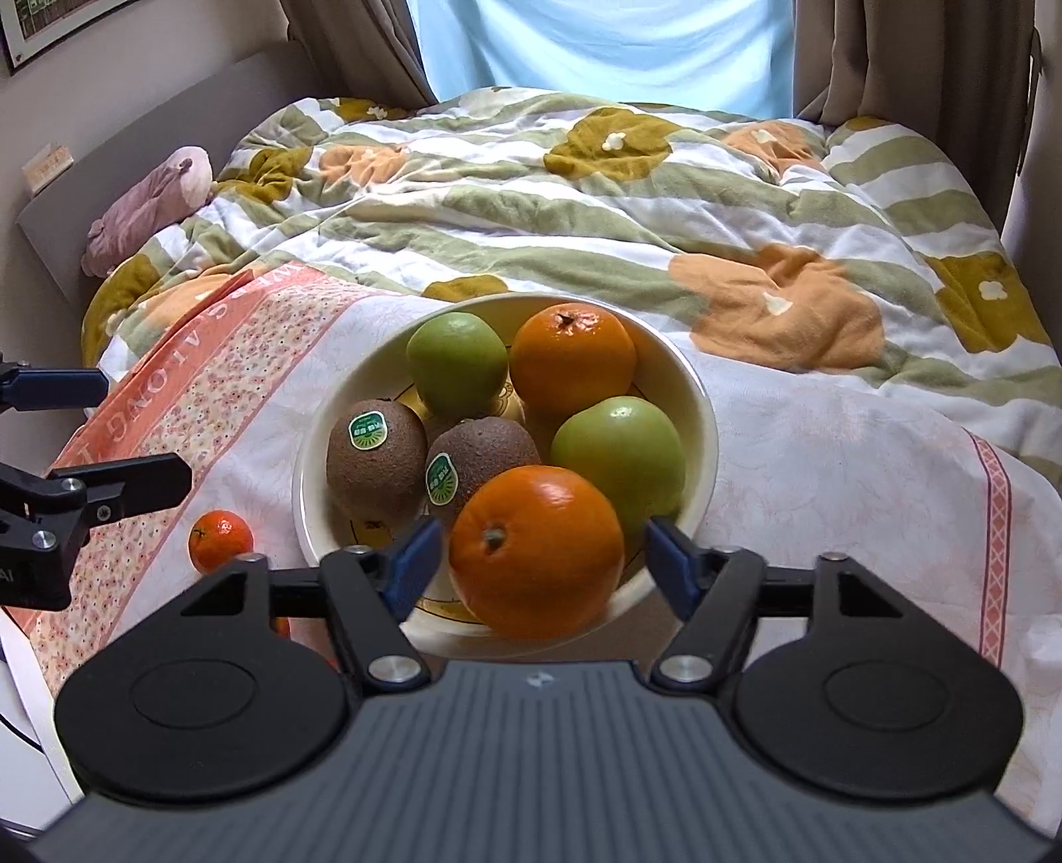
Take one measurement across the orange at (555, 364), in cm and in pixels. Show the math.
Real size ≈ 6.1 cm
Endpoints: (513, 384), (628, 332)
Apparent size = √((628 − 513)² + (384 − 332)²) = 126 px
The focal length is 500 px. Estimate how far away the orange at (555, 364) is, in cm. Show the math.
Distance = focal length × real size / apparent size = 500 × 6.1 / 126 = 24.2 cm
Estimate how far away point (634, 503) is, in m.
0.185
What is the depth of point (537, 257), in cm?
66.5
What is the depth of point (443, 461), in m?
0.201
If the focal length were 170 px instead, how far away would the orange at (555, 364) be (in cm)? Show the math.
Distance = focal length × real size / apparent size = 170 × 6.1 / 126 = 8.2 cm
